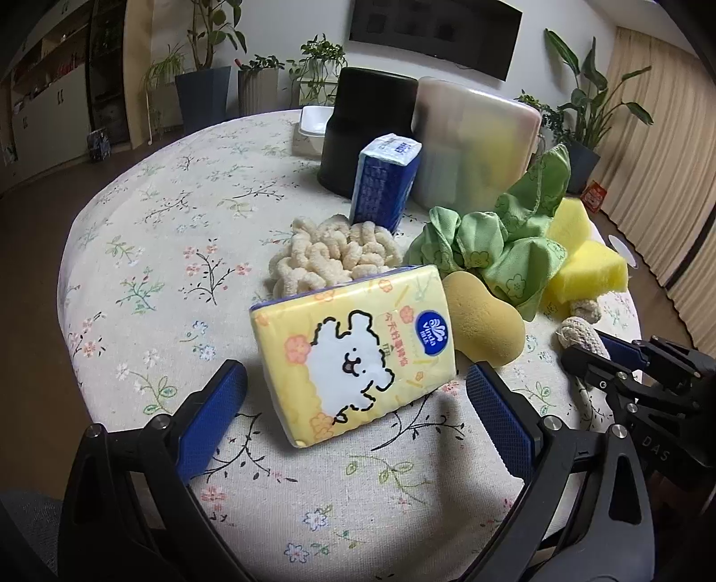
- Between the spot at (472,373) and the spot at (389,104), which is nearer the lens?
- the spot at (472,373)
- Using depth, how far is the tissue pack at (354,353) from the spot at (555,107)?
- about 119.2 inches
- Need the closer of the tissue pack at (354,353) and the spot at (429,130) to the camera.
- the tissue pack at (354,353)
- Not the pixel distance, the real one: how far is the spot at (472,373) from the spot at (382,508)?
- about 2.6 inches
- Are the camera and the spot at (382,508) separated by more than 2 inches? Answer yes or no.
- yes
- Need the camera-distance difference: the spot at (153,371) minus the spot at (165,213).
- about -3.3 inches
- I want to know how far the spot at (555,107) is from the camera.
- about 66.6 inches
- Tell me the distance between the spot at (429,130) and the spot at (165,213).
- about 9.1 inches
